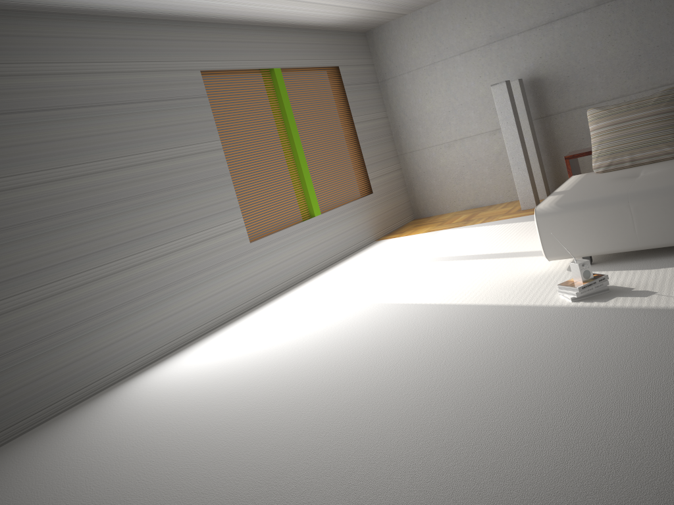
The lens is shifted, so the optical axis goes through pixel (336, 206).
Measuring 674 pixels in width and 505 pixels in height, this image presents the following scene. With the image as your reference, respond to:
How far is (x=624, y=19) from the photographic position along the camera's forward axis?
7.39 metres

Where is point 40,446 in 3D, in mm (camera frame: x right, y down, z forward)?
(-1945, 1581, 3816)

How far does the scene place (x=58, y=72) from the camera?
16.0 feet

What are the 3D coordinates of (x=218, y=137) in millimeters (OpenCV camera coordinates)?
(-1278, -735, 6259)

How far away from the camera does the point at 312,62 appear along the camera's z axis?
799 cm

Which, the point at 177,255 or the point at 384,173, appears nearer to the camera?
the point at 177,255

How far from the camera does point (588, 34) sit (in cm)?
765

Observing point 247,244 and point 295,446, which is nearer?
point 295,446

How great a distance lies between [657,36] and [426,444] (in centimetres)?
671

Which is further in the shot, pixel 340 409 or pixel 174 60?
pixel 174 60

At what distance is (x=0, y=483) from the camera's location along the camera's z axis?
3.39 m

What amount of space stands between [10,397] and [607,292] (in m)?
4.17

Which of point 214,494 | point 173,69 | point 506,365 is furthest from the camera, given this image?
point 173,69

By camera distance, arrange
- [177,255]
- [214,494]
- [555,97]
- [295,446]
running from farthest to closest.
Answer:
[555,97] > [177,255] > [295,446] > [214,494]

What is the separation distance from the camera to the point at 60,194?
15.4 ft

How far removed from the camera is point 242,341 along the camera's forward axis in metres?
5.02

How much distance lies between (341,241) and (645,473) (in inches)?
233

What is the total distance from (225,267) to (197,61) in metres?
2.22

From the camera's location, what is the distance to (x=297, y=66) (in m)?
7.67

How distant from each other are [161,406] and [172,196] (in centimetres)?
224

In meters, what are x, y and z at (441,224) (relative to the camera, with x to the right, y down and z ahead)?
(1.50, 0.27, 8.31)

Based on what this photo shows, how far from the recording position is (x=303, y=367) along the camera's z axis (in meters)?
3.94

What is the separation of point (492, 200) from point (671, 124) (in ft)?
12.5
